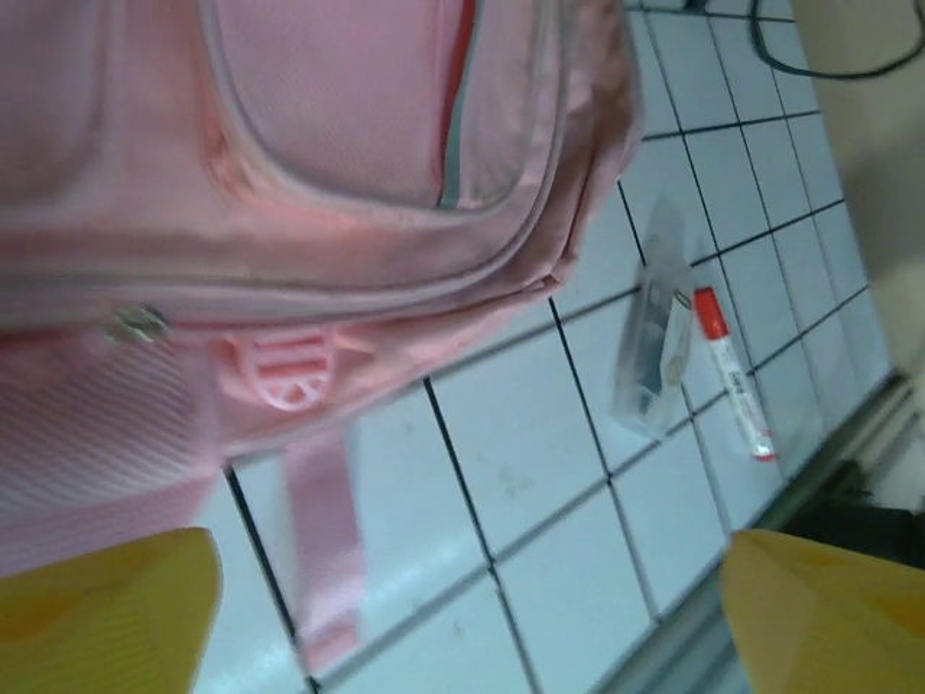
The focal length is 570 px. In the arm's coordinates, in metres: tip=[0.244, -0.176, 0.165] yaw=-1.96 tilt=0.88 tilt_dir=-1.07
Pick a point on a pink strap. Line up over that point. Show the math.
Pink strap: pixel (325, 535)
Where the gripper would land: (216, 499)
Offset right in the image: about 0.045 m
Offset up in the image: about -0.016 m
Image right, in the arm's axes = (cos(yaw), sin(yaw)) = (cos(-1.96), sin(-1.96)) = (-0.379, -0.925)
Image up, in the arm's axes = (-sin(yaw), cos(yaw)) = (0.925, -0.379)
Move = offset right * image right + offset up * image up = 0.045 * (-0.379, -0.925) + (-0.016) * (0.925, -0.379) = (-0.032, -0.036) m
Goal = tip + move = (0.244, -0.176) + (-0.032, -0.036) = (0.212, -0.212) m
Length of the move = sqrt((-0.032)^2 + (-0.036)^2) = 0.048 m
Lined up before the move (within 0.02 m)? 0.048 >= 0.02, so no
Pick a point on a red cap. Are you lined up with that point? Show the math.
Red cap: pixel (710, 313)
Where the gripper would land: (216, 499)
Offset right in the image: about 0.330 m
Offset up in the image: about 0.120 m
Image right, in the arm's axes = (cos(yaw), sin(yaw)) = (cos(-1.96), sin(-1.96)) = (-0.379, -0.925)
Image up, in the arm's axes = (-sin(yaw), cos(yaw)) = (0.925, -0.379)
Move = offset right * image right + offset up * image up = 0.330 * (-0.379, -0.925) + 0.120 * (0.925, -0.379) = (-0.014, -0.351) m
Goal = tip + move = (0.244, -0.176) + (-0.014, -0.351) = (0.230, -0.527) m
Length of the move = sqrt((-0.014)^2 + (-0.351)^2) = 0.351 m
Lined up (within 0.02 m)? 0.351 >= 0.02, so no
